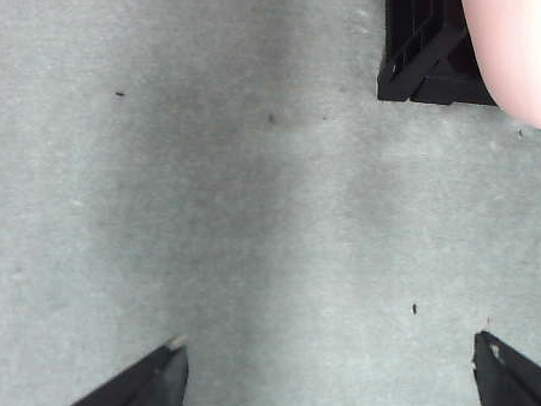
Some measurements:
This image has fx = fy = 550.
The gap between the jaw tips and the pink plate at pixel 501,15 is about 13.3 cm.
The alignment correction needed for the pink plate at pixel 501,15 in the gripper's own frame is 5.8 cm to the right and 7.1 cm up.
